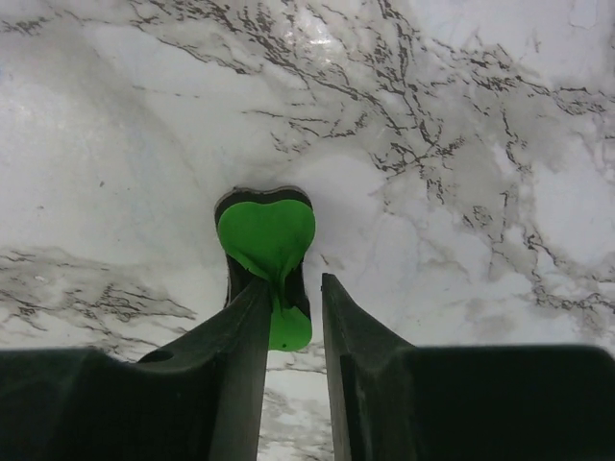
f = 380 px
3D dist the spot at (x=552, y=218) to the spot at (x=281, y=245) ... 13.7 cm.
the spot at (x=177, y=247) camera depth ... 15.3 cm.
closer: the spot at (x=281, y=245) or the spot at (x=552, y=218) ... The spot at (x=281, y=245).
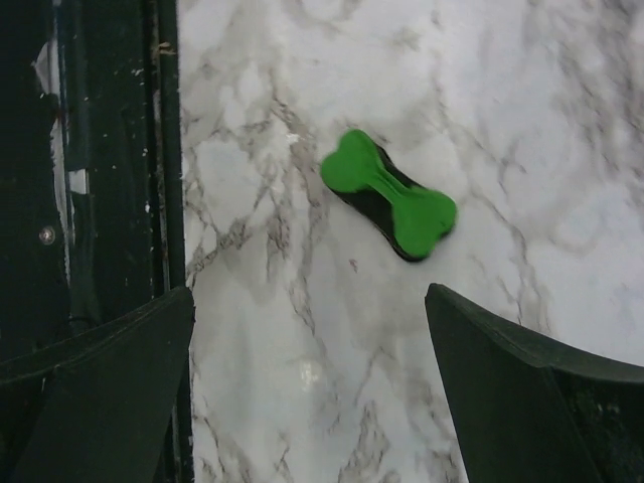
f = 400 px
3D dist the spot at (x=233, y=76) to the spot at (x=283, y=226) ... 9.7 cm.
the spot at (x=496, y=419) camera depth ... 9.2 cm.
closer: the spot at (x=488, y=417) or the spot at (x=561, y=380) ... The spot at (x=561, y=380).
